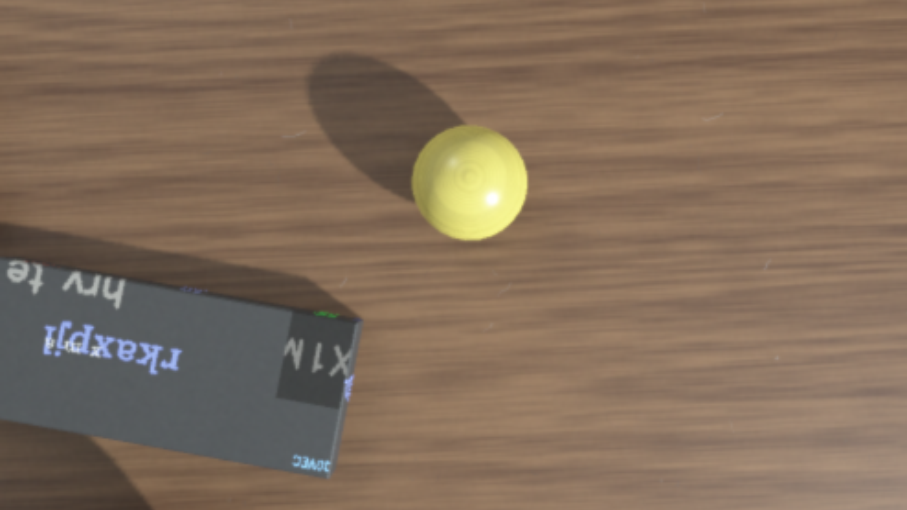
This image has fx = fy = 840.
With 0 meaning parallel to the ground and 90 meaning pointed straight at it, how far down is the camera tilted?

89 degrees

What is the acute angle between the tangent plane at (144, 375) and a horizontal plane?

0 degrees

